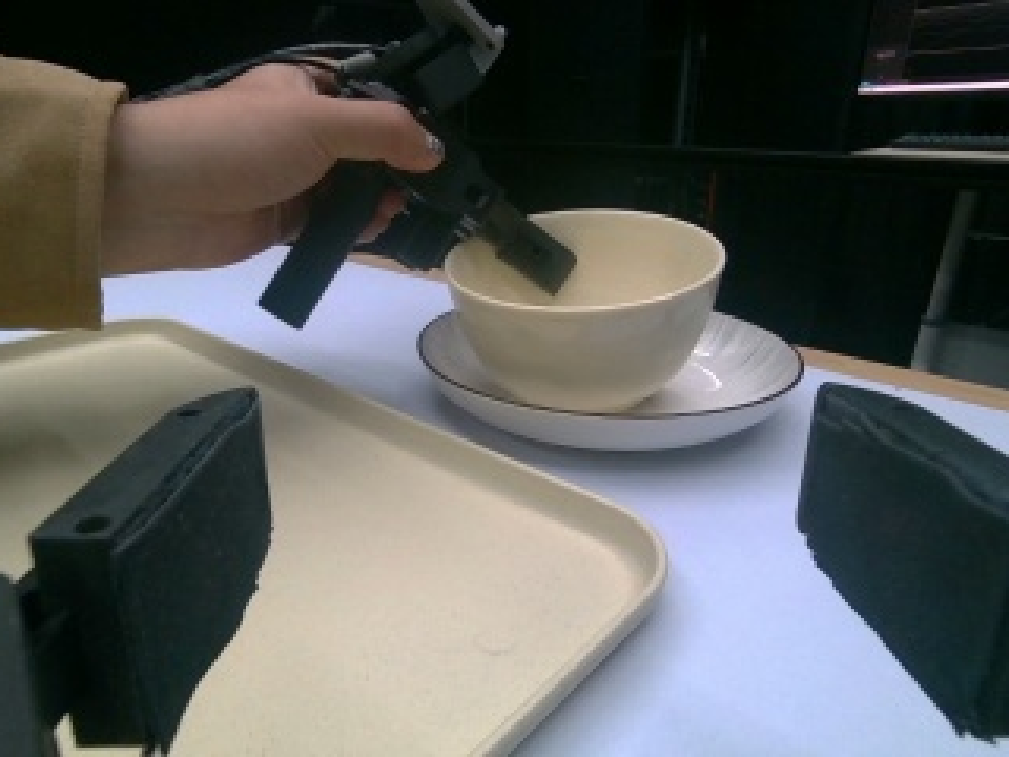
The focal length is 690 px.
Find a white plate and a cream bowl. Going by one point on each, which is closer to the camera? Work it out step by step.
White plate: pixel (742, 370), depth ≈ 34.3 cm
Cream bowl: pixel (581, 348), depth ≈ 28.1 cm
Depths: 28.1 < 34.3
Closer to the camera: cream bowl
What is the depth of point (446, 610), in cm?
19.6
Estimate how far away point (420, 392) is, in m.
0.355
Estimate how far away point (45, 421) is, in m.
0.312
